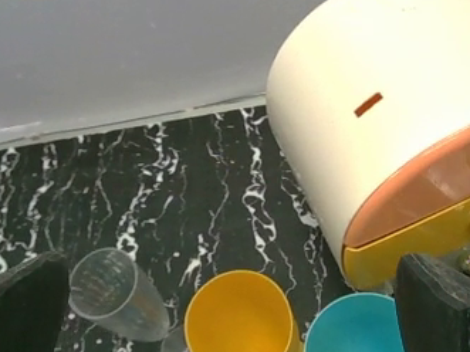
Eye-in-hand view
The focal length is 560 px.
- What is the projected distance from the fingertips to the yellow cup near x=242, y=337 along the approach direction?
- roughly 13.1 cm
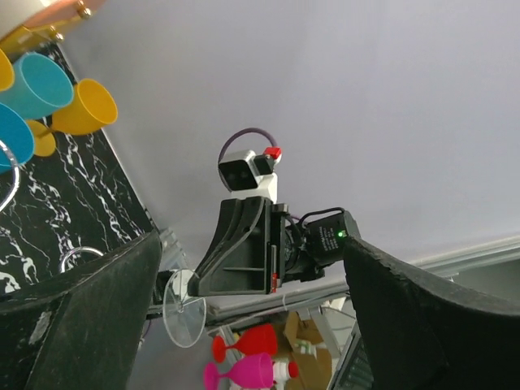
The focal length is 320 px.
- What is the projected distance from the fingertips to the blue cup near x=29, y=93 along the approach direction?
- roughly 30.4 cm
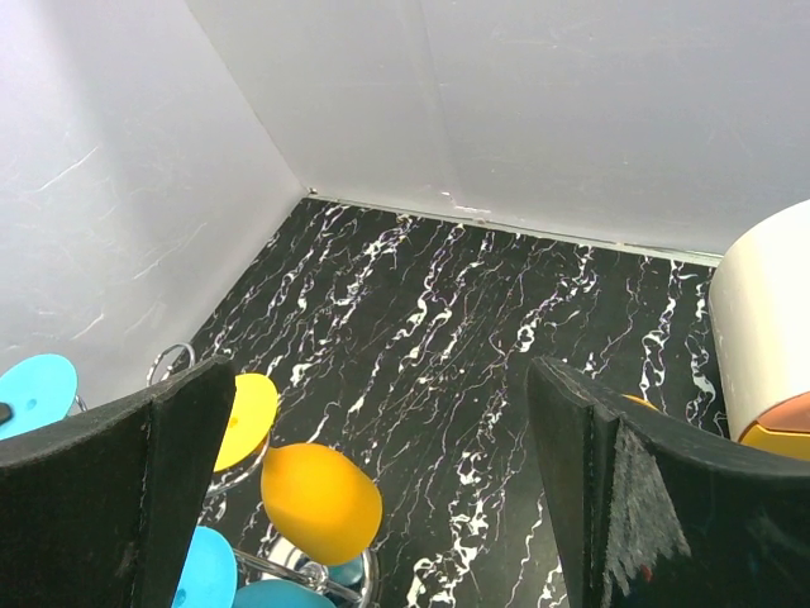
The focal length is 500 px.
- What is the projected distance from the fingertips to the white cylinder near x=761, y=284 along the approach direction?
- roughly 18.1 cm
